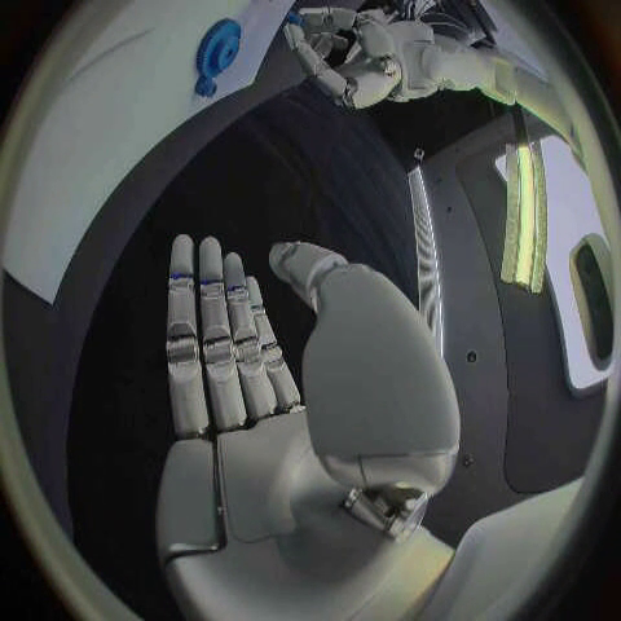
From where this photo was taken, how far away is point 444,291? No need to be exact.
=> 151 centimetres
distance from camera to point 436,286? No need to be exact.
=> 157 centimetres
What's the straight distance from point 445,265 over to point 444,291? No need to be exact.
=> 25 centimetres
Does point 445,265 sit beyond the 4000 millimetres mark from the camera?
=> no
